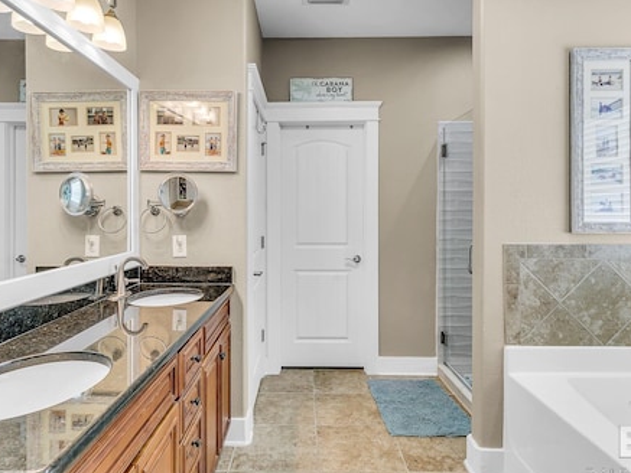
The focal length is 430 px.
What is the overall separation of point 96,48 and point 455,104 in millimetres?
2649

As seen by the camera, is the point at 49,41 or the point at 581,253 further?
the point at 581,253

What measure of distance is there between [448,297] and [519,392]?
4.52ft

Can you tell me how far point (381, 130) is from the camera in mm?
3457

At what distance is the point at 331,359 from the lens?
359 cm

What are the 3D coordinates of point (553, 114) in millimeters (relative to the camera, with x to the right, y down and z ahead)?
(1166, -603, 2138)

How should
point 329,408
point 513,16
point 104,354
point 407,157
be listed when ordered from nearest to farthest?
point 104,354
point 513,16
point 329,408
point 407,157

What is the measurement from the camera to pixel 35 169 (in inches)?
61.5

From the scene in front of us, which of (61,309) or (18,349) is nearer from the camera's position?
(18,349)

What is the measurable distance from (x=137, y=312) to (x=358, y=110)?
2361 mm

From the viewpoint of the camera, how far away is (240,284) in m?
2.46

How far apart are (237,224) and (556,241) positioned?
1643mm

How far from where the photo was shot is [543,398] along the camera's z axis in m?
1.94

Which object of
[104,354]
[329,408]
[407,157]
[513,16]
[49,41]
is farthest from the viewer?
[407,157]

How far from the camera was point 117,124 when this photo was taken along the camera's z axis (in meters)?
2.16

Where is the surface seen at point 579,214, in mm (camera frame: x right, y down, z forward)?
(1278, -114, 2144)

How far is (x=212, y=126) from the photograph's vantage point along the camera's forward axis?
93.8 inches

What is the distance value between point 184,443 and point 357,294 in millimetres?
2156

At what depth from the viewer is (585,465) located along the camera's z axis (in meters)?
1.66

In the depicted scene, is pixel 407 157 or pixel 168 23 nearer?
pixel 168 23

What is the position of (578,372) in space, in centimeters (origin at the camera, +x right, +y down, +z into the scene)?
(126, 65, 218)

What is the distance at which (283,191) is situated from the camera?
11.5ft

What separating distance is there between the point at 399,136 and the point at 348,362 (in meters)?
1.87
